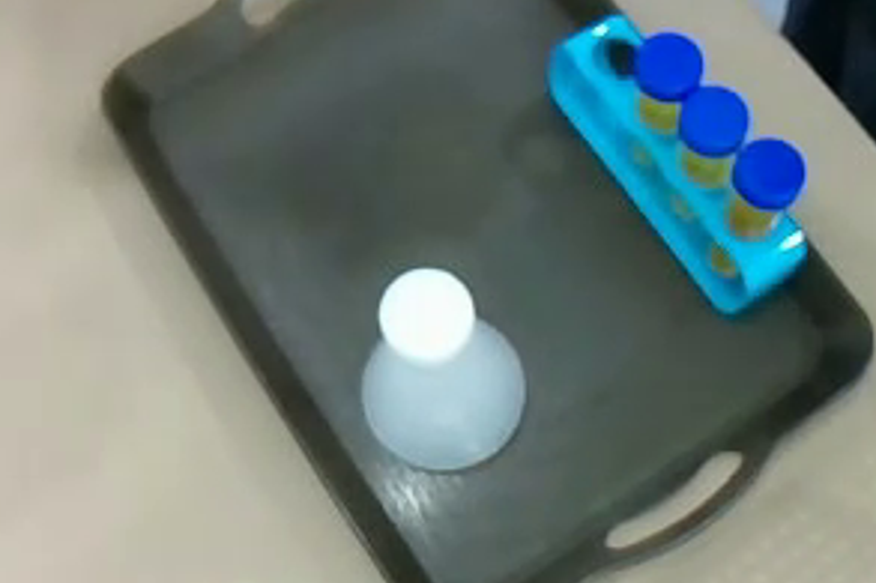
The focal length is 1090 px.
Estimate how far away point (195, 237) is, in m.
0.575
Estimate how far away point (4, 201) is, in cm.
58.9
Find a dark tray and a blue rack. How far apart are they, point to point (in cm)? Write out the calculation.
Dark tray: at (339, 147), depth: about 61.0 cm
Blue rack: at (590, 91), depth: about 58.0 cm
Difference across the image: about 14.6 cm
Depth difference = 61.0 - 58.0 = 3.0 cm
Distance = sqrt(difference across the image^2 + depth difference^2) = sqrt(14.6^2 + 3.0^2) = 14.9 cm
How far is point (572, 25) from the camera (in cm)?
64.7
